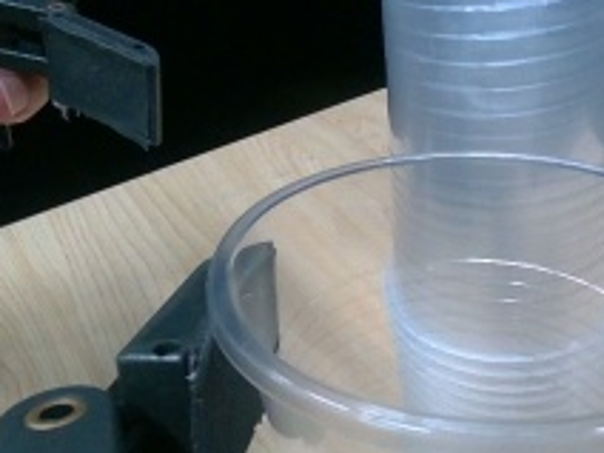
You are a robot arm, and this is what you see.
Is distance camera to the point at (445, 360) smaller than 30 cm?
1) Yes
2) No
1)
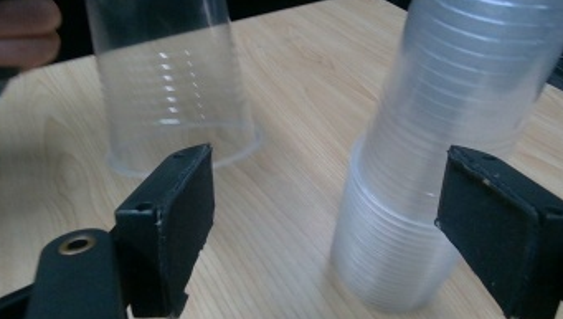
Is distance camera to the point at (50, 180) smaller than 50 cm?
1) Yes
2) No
1)
